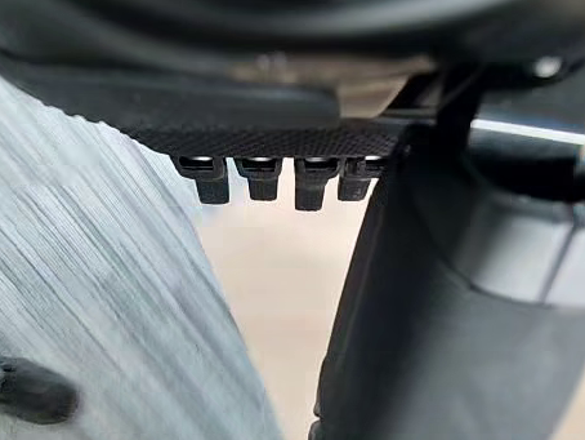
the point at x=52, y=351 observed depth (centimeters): 51.5
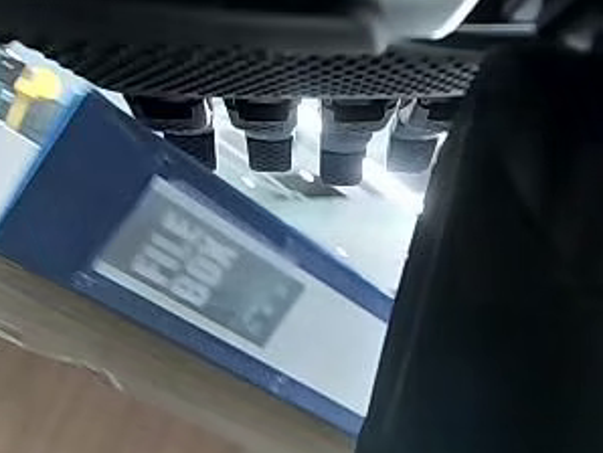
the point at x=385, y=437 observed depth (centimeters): 6.8
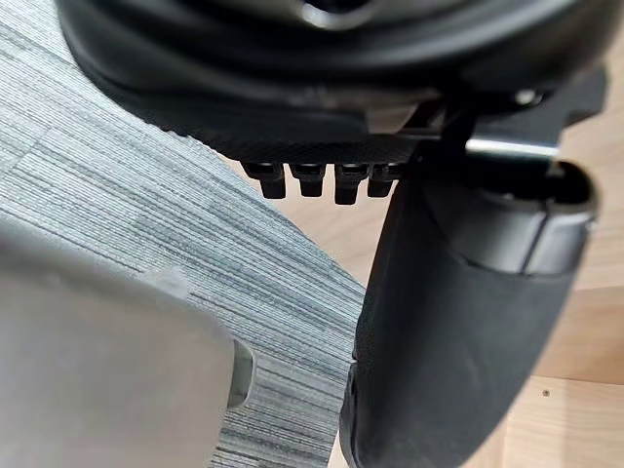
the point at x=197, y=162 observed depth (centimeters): 49.1
